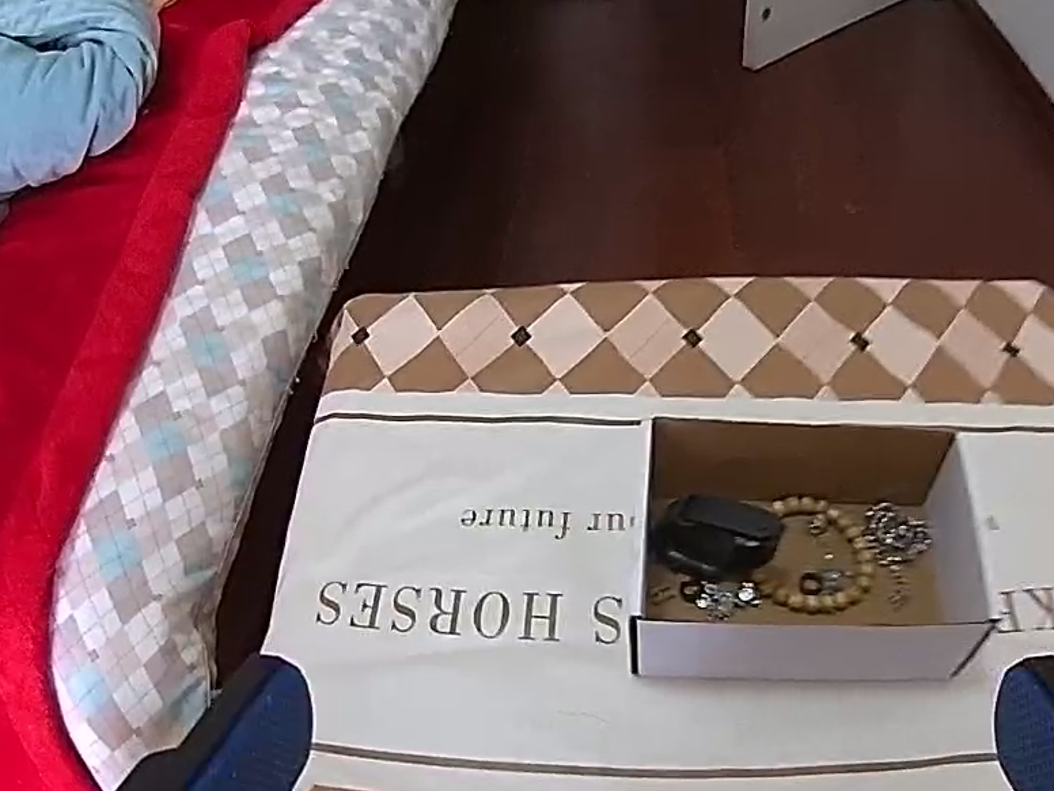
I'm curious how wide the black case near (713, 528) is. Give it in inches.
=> around 2.7 inches
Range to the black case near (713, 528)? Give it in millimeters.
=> around 437 millimeters
